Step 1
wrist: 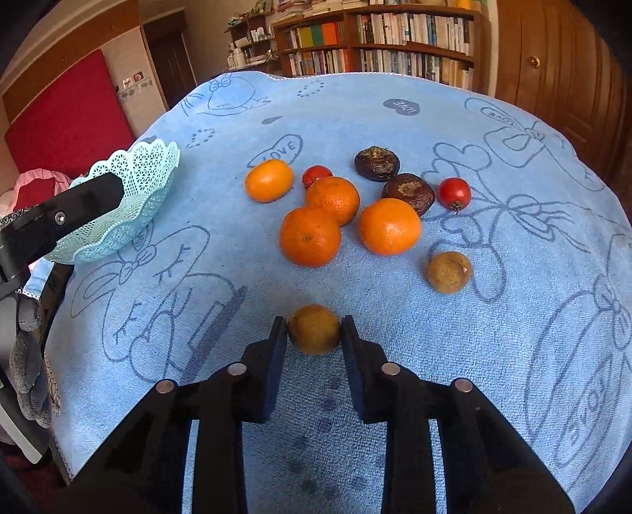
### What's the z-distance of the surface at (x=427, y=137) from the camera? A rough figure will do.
25 cm

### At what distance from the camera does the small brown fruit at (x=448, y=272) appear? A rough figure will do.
12 cm

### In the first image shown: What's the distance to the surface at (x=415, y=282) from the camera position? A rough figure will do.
14 cm

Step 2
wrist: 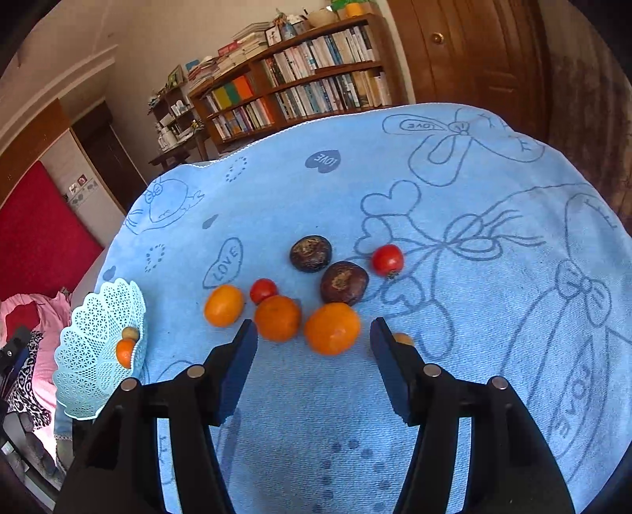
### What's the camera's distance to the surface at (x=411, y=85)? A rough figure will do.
100 cm

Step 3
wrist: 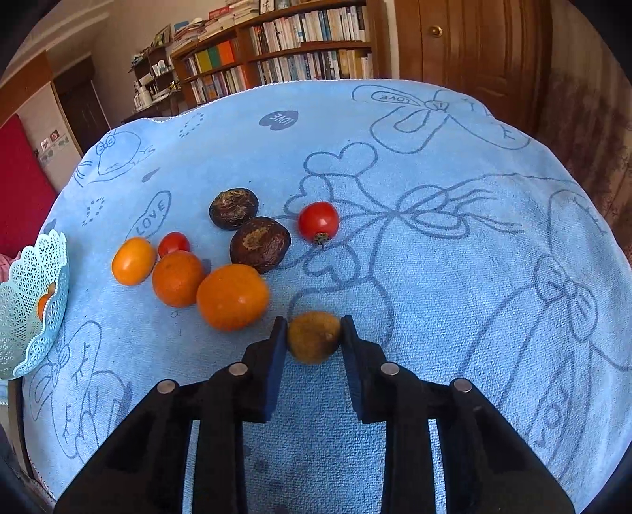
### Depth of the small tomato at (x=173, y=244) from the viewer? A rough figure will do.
17 cm

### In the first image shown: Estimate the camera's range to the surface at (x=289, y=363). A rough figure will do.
12 cm

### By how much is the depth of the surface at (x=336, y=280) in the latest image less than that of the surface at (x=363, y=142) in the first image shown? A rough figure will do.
11 cm

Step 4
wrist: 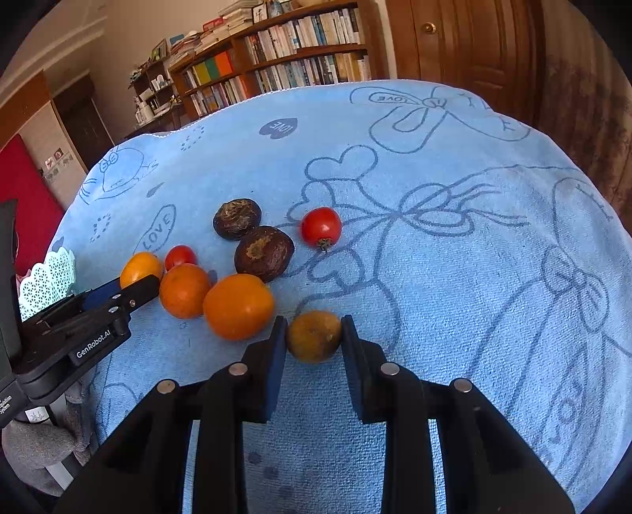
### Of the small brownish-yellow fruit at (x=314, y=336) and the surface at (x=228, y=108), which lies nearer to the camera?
the small brownish-yellow fruit at (x=314, y=336)

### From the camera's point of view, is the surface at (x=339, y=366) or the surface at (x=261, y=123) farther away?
the surface at (x=261, y=123)

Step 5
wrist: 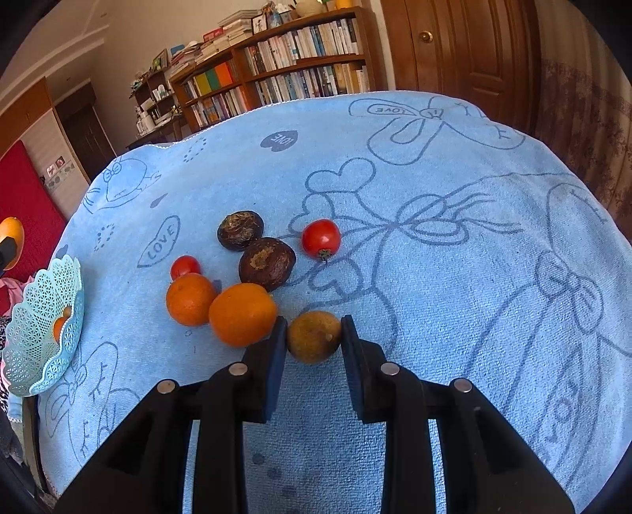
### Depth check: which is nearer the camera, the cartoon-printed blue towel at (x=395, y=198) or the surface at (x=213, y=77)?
the cartoon-printed blue towel at (x=395, y=198)

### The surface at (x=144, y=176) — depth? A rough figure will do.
40 cm

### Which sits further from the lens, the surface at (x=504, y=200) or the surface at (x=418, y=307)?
the surface at (x=504, y=200)

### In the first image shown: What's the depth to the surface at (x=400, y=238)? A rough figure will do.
14 cm

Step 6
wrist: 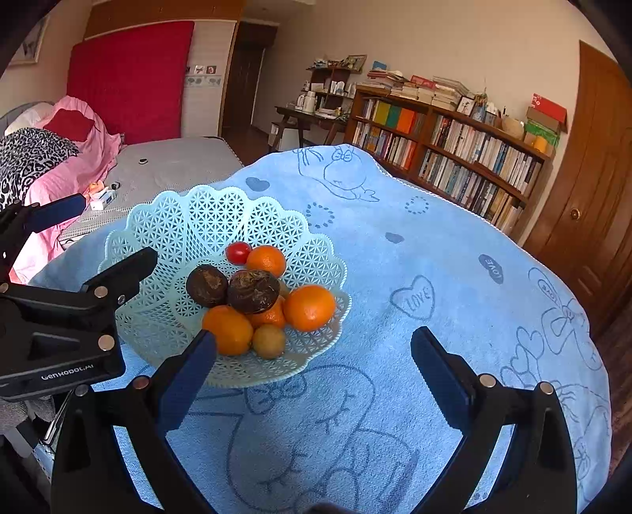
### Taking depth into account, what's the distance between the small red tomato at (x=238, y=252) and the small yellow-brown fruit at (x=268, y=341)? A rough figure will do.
11 cm

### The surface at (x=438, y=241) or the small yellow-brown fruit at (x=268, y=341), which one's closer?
the small yellow-brown fruit at (x=268, y=341)

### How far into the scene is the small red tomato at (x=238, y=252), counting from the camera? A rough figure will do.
24 cm

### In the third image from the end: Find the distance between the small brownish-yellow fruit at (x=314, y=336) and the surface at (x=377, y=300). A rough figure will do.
5 cm

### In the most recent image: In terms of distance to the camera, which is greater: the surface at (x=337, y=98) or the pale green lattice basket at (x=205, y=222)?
the surface at (x=337, y=98)

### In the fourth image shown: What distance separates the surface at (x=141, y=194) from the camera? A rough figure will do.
32 cm

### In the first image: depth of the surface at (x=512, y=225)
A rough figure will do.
15 cm

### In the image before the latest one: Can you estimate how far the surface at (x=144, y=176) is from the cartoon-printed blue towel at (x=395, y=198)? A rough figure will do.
49 cm

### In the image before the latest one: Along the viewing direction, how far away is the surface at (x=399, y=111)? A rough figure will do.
34 cm

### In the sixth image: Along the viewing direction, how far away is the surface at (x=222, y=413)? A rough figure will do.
14 cm

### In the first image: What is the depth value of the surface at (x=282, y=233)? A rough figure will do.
15 cm

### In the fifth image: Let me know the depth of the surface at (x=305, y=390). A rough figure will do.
12 cm

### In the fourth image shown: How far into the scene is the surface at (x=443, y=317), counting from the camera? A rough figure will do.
12 cm

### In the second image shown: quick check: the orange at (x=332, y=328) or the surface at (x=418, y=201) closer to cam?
the orange at (x=332, y=328)

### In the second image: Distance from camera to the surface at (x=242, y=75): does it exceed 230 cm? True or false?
false

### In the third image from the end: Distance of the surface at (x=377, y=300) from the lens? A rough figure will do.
14 cm

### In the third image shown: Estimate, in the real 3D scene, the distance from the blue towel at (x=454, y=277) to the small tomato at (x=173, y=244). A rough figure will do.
20 cm

